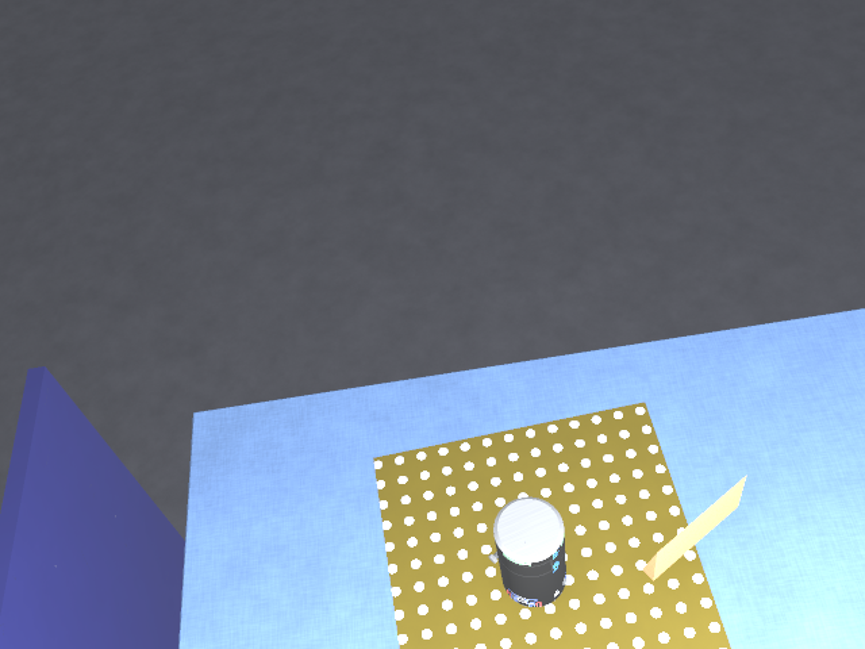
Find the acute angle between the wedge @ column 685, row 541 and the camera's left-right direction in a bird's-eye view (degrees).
38°.
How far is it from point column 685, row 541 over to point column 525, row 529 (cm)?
18.2 cm.
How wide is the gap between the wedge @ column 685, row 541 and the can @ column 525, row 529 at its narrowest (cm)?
7.7 cm.
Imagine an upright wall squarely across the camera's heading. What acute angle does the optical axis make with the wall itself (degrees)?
37°.
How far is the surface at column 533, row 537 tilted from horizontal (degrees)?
0°.
